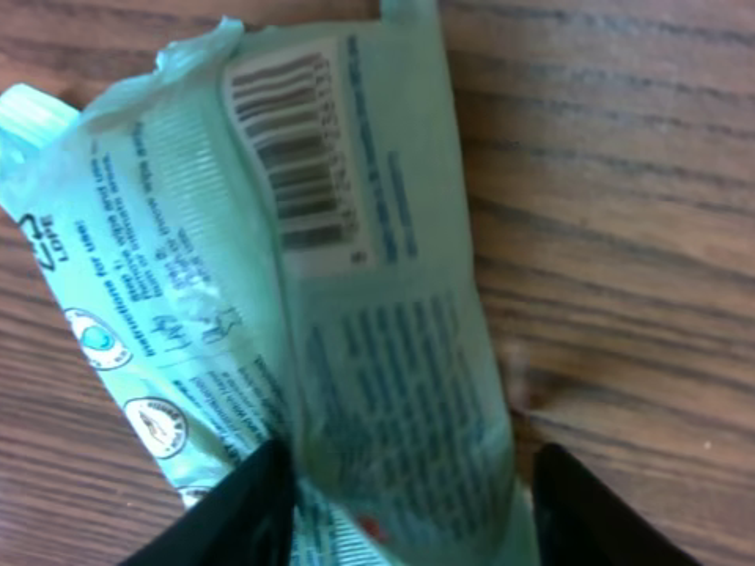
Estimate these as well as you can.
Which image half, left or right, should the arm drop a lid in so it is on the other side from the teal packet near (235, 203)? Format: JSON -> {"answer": "right"}
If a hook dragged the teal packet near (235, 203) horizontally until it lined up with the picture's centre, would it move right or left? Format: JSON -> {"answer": "right"}
